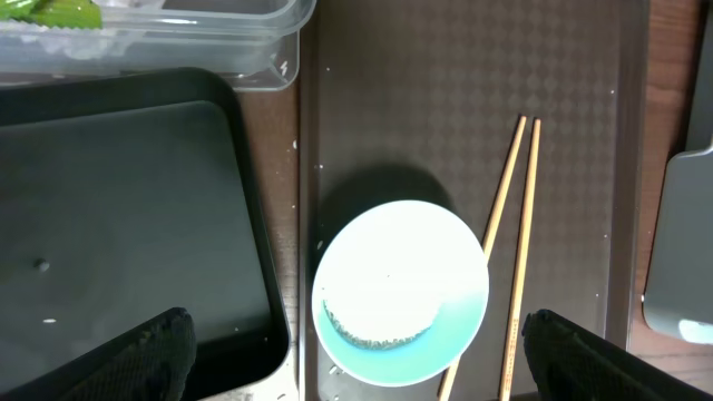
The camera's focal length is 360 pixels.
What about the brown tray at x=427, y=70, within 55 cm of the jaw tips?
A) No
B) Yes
B)
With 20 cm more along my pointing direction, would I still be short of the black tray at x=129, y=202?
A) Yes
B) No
B)
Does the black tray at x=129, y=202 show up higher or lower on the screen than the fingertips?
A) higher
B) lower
A)
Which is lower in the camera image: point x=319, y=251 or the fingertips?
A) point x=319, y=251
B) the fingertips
B)
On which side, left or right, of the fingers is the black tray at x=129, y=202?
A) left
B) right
A)
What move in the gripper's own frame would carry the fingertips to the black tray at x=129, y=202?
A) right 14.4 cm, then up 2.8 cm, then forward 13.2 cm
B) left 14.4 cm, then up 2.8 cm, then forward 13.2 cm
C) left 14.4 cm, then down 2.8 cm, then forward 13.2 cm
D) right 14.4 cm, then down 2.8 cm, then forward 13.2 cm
C)
